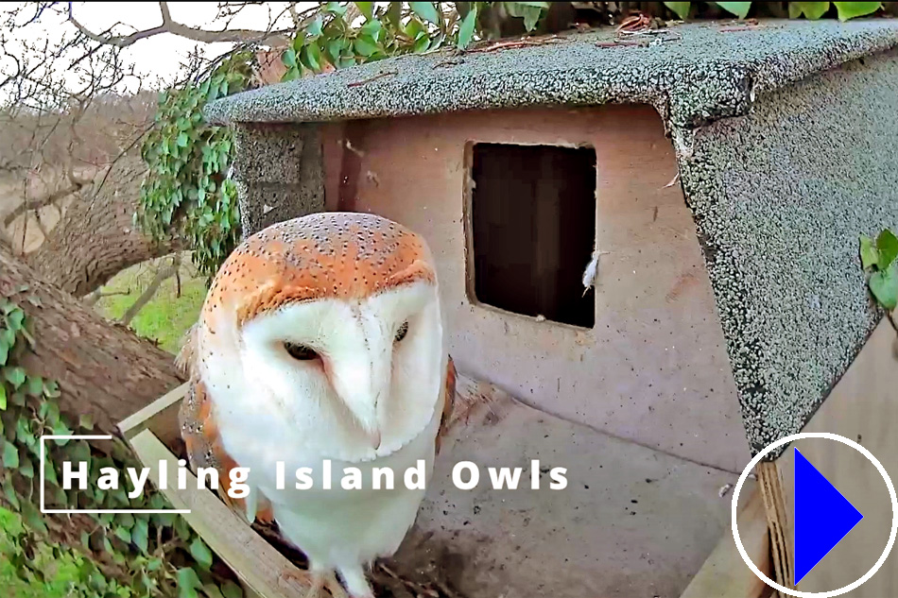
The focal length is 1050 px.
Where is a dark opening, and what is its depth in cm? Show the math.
Pixel: (533, 229)
Endpoints: (526, 145), (546, 317)
Span in pixels = √((546 − 526)² + (317 − 145)²) = 173 px
Real span ≈ 16.0 cm
Depth = focal length × real span ÷ span in pixels = 1050 × 16.0 ÷ 173 = 97.1 cm
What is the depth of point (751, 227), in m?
0.612
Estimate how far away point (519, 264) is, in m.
0.985
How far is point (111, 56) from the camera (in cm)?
82.7
